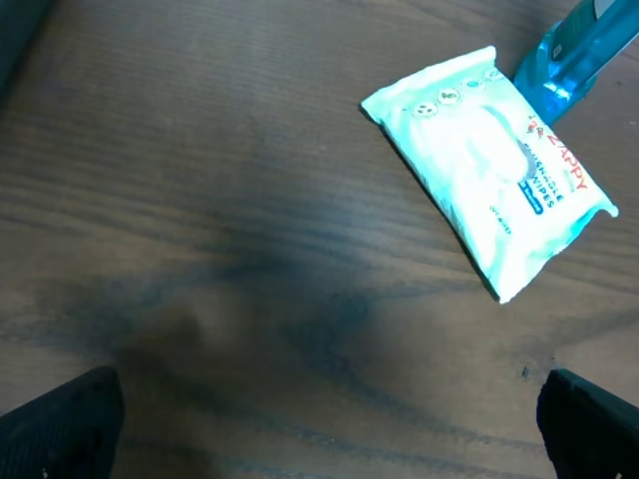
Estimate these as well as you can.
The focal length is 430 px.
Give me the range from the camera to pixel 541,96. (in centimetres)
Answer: Around 24.9 centimetres
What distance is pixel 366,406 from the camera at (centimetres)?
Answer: Around 18.3 centimetres
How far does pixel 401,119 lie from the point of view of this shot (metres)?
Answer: Around 0.220 metres
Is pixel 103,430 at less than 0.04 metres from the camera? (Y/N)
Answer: N
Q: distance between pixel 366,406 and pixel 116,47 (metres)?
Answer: Around 0.217 metres
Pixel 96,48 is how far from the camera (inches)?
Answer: Around 8.8 inches
